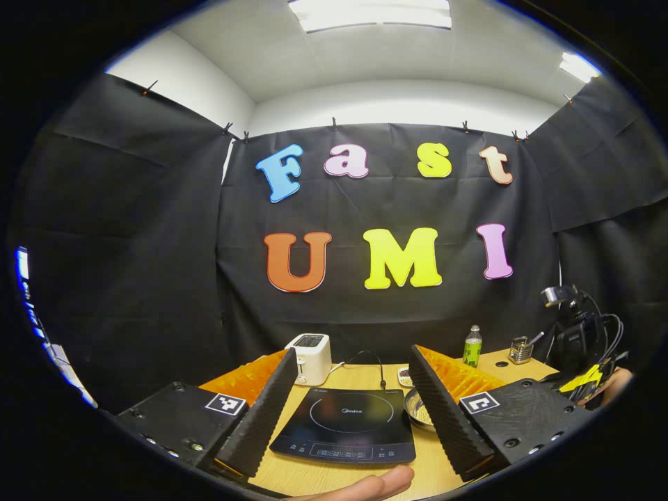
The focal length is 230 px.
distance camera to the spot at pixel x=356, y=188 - 1.030 m.
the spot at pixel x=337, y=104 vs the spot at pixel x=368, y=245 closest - The spot at pixel x=368, y=245.
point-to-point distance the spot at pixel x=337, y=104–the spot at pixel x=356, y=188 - 1.051 m.
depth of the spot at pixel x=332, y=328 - 0.918 m.
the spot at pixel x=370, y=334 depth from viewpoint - 0.891 m.
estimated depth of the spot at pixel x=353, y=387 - 0.587 m.
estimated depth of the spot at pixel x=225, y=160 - 1.072 m.
